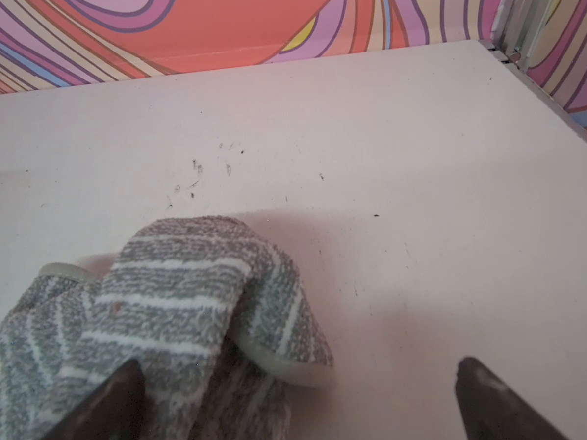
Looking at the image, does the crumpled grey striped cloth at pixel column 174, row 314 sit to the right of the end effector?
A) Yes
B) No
B
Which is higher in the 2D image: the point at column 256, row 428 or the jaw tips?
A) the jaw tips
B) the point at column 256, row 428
A
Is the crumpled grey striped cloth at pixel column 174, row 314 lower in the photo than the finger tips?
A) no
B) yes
A
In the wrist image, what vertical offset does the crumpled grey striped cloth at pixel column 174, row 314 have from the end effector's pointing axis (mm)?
up: 8 mm
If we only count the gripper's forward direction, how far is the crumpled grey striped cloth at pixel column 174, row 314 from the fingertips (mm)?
15 mm
